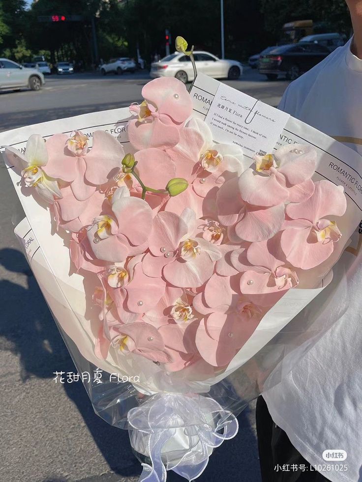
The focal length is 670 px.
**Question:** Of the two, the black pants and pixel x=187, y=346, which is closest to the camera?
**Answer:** Pixel x=187, y=346

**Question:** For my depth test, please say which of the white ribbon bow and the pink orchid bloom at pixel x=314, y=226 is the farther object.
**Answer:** The white ribbon bow

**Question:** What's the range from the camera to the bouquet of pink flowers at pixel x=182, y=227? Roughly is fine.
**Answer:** About 30 inches

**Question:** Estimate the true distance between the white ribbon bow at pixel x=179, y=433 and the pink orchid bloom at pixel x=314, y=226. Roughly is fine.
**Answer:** About 15 inches

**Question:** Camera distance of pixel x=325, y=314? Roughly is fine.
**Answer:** About 33 inches

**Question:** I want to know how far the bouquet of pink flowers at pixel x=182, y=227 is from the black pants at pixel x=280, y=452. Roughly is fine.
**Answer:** About 16 inches

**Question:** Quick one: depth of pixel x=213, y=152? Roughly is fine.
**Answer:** About 31 inches

